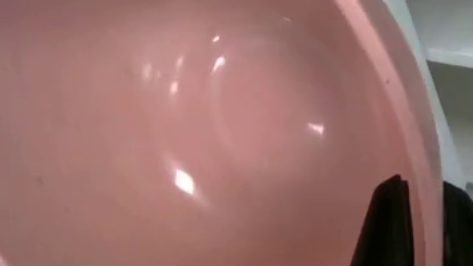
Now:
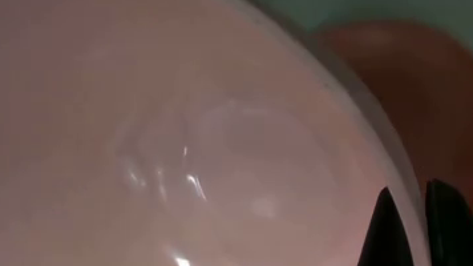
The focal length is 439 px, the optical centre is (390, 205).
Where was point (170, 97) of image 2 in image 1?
out of view
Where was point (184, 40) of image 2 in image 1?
out of view
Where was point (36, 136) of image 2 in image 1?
out of view
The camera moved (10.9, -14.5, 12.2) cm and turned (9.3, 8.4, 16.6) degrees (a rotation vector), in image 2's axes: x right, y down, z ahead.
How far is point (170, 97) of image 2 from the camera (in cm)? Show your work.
Same point in image 1: out of view, so can't triangulate
Depth by eye ≈ 14.5 cm
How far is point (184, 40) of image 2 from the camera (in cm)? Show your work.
Same point in image 1: out of view, so can't triangulate
Depth by eye ≈ 12.5 cm
